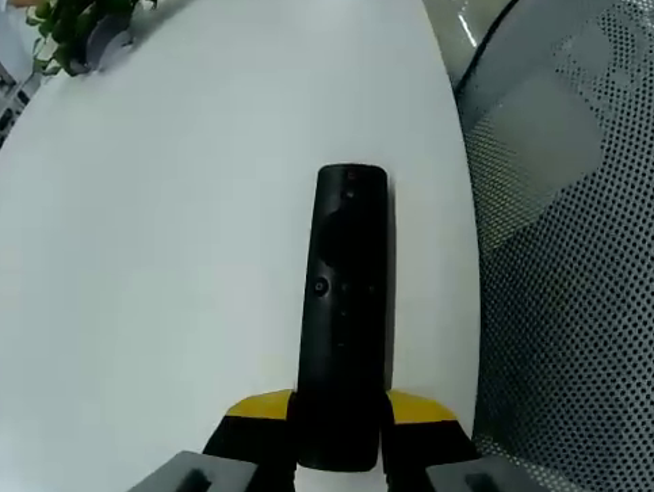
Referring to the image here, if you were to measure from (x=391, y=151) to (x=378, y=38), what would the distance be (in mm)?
150

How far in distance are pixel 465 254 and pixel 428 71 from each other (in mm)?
159

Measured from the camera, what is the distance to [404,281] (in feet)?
0.447

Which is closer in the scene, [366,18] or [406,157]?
[406,157]

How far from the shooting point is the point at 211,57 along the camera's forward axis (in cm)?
23.6

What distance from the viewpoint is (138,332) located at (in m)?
0.142

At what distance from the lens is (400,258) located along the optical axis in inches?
5.54

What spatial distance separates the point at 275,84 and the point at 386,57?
0.098 meters

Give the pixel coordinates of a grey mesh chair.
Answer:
[612,240]

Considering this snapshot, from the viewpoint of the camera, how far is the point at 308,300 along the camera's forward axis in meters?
0.119

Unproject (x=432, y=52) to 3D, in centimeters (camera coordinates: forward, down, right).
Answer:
(20.3, -17.7, 9.3)

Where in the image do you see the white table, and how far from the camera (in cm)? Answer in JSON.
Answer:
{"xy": [165, 213], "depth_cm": 16.9}

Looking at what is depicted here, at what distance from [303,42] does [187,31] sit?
0.700ft

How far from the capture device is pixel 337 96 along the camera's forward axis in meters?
0.188

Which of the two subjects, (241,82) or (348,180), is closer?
(348,180)

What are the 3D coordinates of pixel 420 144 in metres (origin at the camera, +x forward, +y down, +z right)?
(0.165, -0.064, 0.058)

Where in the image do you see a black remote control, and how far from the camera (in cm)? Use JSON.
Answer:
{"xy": [344, 294], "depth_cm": 11.5}

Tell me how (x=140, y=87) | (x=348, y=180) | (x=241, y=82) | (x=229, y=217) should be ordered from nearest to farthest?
(x=348, y=180), (x=229, y=217), (x=241, y=82), (x=140, y=87)

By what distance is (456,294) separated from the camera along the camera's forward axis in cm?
12.9

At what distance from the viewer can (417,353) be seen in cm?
12.3
